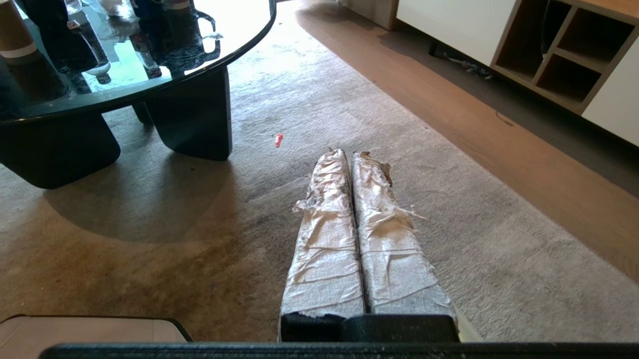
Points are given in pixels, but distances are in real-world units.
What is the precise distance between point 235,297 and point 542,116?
1279 mm

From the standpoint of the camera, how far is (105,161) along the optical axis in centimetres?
100.1

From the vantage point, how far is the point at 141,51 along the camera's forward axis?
0.64 meters

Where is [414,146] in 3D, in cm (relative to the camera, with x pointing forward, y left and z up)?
(110.3, -31.4, 12.0)

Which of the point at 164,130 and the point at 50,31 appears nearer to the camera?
the point at 50,31

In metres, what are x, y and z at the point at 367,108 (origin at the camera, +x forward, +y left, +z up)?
(1.246, -0.171, 0.282)

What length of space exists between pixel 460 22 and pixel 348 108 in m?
0.60

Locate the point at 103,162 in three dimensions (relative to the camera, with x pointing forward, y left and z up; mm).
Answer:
(998, 685, 59)

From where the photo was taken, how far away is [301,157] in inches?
41.36

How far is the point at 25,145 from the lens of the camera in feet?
2.71

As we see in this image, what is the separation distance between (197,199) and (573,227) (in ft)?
3.48

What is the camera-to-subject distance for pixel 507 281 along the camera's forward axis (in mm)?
775

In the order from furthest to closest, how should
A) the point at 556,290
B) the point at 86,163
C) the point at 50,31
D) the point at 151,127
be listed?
the point at 151,127 > the point at 86,163 > the point at 556,290 > the point at 50,31

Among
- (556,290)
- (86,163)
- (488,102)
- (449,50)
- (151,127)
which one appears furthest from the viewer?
(449,50)

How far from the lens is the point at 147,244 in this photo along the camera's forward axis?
0.82 metres

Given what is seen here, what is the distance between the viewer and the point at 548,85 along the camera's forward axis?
3.729 ft

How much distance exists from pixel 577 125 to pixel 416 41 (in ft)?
2.75

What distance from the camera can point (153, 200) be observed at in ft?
3.02

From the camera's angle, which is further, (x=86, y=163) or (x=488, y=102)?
(x=488, y=102)

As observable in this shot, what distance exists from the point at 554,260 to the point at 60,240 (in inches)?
50.11

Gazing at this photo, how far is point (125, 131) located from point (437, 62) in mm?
1359

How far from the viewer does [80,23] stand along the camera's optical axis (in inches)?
28.35

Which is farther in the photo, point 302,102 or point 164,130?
point 302,102
